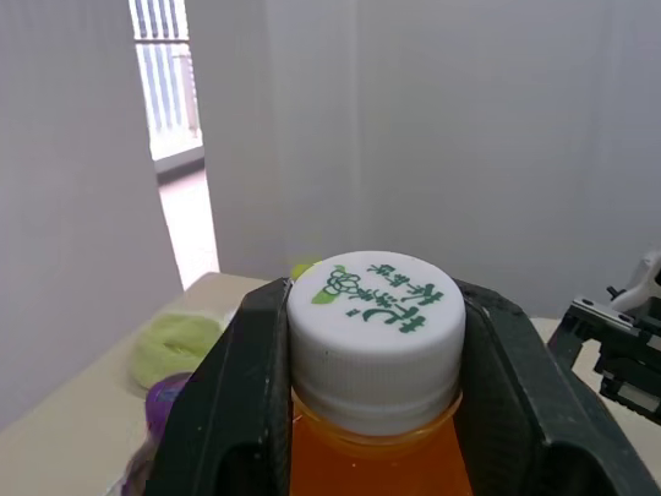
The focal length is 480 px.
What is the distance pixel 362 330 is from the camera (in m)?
0.075

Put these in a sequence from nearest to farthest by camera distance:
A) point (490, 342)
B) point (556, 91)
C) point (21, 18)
point (490, 342) < point (21, 18) < point (556, 91)

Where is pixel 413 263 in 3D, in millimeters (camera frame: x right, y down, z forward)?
(16, 3, 92)

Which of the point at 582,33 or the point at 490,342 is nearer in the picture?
the point at 490,342

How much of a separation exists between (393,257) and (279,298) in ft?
0.083

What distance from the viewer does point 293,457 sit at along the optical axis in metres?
0.093

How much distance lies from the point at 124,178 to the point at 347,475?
850 mm

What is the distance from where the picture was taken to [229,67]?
92.3cm

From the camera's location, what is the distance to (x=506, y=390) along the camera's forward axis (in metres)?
0.065

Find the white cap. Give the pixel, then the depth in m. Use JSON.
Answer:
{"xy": [376, 304], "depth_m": 0.081}

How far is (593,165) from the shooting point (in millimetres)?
845

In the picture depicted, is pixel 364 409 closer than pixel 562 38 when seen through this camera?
Yes

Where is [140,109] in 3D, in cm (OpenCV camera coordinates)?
(-33.7, -24.6, 84.6)

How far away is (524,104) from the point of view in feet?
2.762

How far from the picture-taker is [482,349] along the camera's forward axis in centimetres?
7.3

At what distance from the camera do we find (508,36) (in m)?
0.816

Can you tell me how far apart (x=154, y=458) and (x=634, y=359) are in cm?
24.3

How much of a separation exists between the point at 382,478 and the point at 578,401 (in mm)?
38
